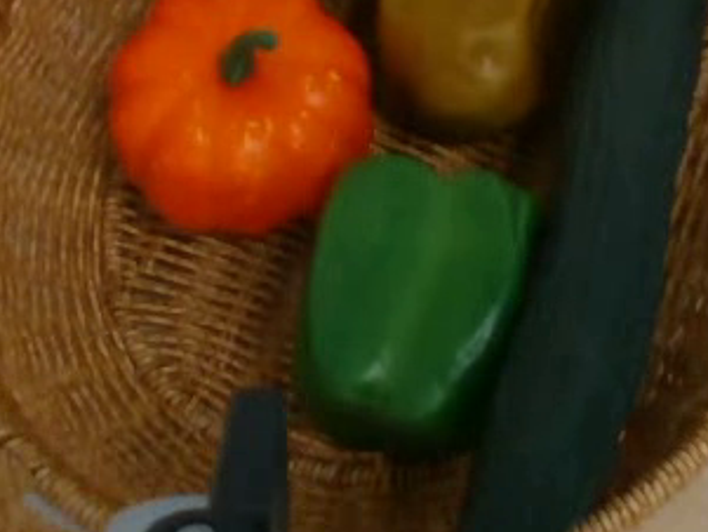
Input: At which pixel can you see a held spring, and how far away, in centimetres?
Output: Not in frame.
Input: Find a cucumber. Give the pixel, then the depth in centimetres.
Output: x=598, y=236, 38.3 centimeters
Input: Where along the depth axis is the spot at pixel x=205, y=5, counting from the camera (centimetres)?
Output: Roughly 43.8 centimeters.
